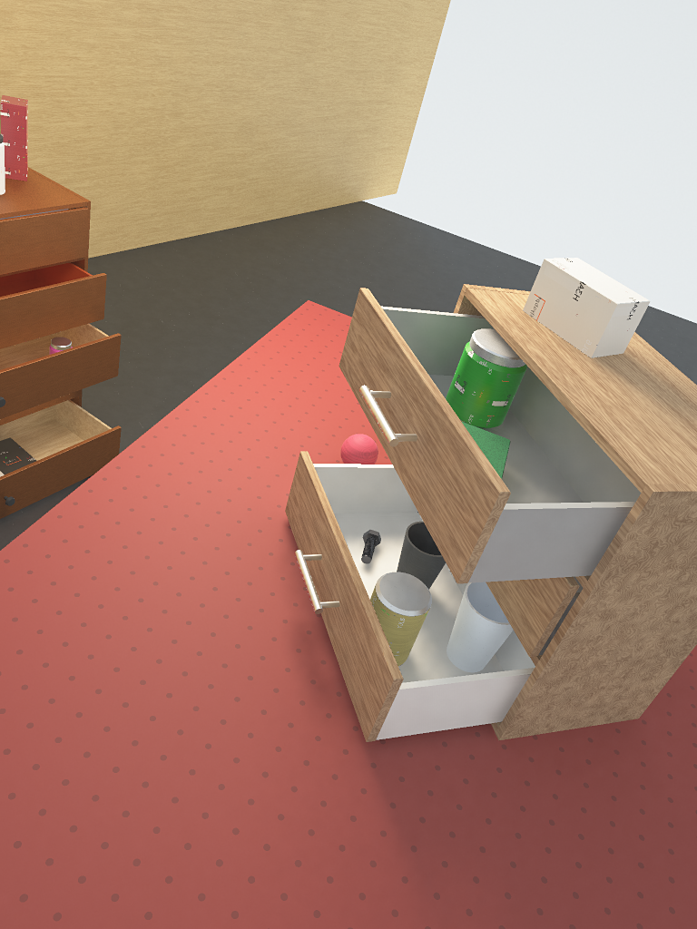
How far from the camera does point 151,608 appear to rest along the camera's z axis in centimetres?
98.0

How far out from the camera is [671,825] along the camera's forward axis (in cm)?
91.1

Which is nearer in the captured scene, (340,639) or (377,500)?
(340,639)

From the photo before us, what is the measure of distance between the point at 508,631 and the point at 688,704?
0.34 metres

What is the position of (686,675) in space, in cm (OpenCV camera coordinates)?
(50.8, 31.7, 112.7)

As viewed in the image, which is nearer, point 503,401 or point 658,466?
point 658,466

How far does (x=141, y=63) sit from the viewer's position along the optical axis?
341.5 cm

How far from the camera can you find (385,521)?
122.1 cm

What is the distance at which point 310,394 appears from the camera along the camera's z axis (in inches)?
59.44

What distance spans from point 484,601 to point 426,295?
364.6 centimetres

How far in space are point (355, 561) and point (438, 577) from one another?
13.1 cm

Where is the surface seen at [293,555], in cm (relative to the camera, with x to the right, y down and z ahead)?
(-8.2, 13.7, 112.5)

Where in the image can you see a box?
(584,307)

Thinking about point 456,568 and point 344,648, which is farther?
point 344,648

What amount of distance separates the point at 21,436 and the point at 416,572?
190.0cm

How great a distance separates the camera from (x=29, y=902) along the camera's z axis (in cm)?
68.0

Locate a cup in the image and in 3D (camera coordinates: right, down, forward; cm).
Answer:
(477, 630), at (16.4, 21.0, 95.2)

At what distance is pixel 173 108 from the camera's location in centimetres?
370.5

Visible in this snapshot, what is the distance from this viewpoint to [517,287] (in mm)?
4963
